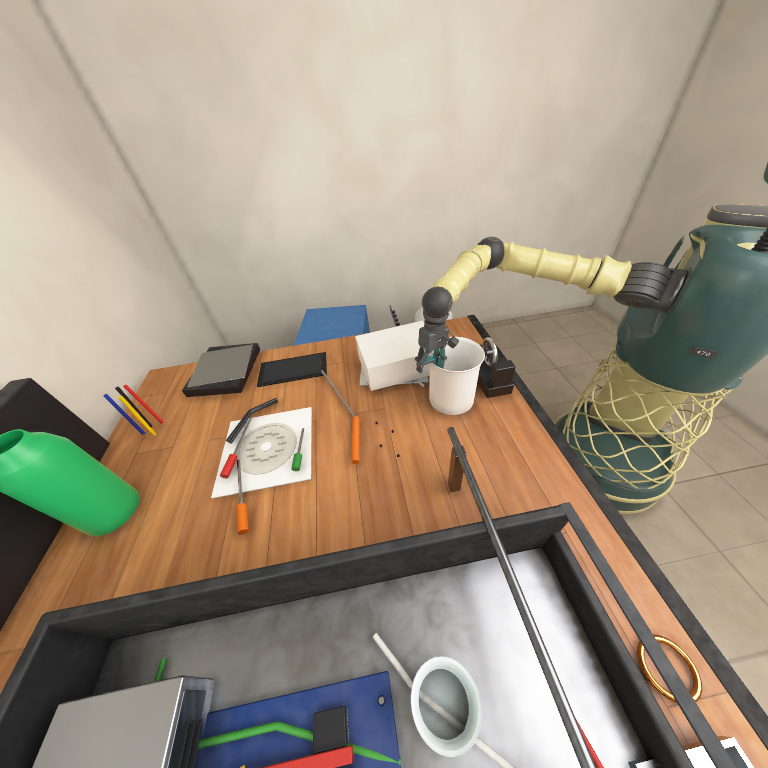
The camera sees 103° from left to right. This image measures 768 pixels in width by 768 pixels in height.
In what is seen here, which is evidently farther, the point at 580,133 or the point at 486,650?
the point at 580,133

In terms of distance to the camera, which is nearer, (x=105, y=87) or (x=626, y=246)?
(x=105, y=87)

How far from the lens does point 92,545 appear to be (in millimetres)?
878

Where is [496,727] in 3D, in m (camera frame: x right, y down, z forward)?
(0.205, 0.627, 0.560)

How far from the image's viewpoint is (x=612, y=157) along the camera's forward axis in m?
2.037

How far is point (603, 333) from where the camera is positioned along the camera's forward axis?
2.536 m

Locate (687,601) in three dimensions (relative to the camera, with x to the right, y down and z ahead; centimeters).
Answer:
(124.3, 89.1, 125.6)

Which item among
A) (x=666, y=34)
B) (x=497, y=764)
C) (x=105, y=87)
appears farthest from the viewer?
(x=666, y=34)

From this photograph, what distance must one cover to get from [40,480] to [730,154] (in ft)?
10.629

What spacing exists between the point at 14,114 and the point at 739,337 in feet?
8.273

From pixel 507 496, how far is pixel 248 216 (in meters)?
2.106

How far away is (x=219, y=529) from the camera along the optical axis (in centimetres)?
87.9

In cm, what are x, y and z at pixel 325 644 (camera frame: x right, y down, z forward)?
(-12.7, 56.5, 66.5)

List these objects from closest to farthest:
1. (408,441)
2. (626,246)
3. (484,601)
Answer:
(484,601), (408,441), (626,246)

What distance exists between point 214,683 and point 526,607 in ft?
2.135

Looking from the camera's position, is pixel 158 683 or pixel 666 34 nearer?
pixel 158 683

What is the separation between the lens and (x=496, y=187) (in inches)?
80.51

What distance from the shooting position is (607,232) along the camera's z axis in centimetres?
239.2

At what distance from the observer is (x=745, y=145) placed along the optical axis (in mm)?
1620

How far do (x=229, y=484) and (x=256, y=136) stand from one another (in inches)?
71.88

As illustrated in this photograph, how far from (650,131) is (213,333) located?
328.1 centimetres

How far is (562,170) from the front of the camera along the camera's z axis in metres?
2.041

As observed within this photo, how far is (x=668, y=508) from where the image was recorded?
4.982ft
